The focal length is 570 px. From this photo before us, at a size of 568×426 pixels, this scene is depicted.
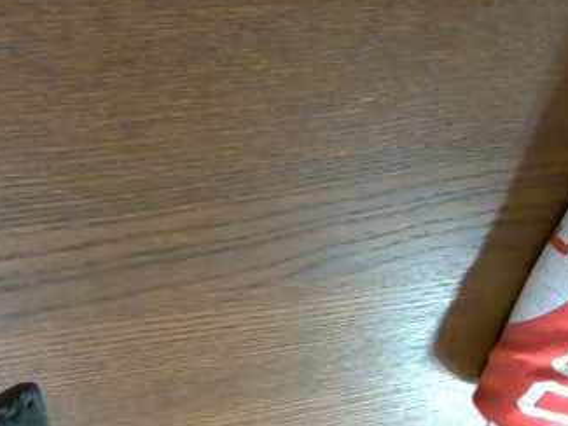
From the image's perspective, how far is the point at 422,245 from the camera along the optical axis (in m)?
0.222

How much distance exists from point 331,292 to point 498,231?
2.92 inches

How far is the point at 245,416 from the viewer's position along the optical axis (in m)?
0.231

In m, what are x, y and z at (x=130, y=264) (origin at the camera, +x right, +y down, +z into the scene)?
(-0.052, 0.018, 0.200)

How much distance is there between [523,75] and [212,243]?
131 mm

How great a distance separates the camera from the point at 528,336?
22.6cm

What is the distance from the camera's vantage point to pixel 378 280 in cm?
22.4

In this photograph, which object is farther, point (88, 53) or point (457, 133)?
point (457, 133)

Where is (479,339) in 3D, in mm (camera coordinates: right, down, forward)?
(87, 56, 245)

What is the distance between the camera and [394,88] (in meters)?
0.199

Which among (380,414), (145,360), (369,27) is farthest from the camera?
(380,414)

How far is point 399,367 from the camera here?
9.46 inches

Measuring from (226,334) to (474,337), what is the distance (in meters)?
0.109

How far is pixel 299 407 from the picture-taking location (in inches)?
9.28

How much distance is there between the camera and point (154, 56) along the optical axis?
179 mm

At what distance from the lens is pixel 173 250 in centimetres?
20.2

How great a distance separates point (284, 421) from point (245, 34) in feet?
0.506

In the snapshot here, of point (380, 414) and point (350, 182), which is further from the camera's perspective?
point (380, 414)

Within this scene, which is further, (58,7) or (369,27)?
(369,27)

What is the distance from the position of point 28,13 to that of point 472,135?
0.504 feet

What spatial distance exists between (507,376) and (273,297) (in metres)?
0.105

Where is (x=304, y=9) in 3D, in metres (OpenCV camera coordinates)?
(0.007, -0.066, 0.184)

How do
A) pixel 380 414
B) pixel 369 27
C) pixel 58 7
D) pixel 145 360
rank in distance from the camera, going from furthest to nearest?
pixel 380 414
pixel 145 360
pixel 369 27
pixel 58 7
